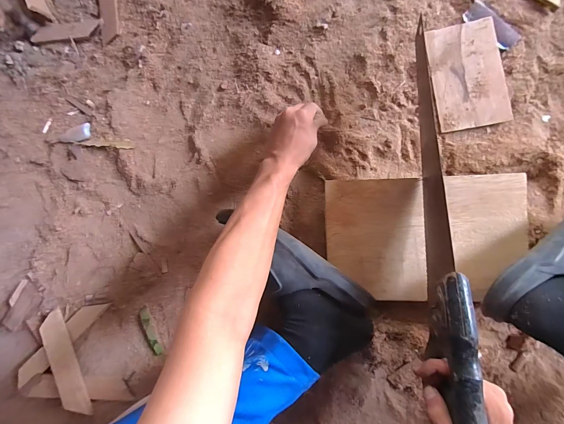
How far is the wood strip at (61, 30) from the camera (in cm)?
58.4
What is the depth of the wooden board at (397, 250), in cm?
42.0
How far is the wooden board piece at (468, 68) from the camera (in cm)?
47.0
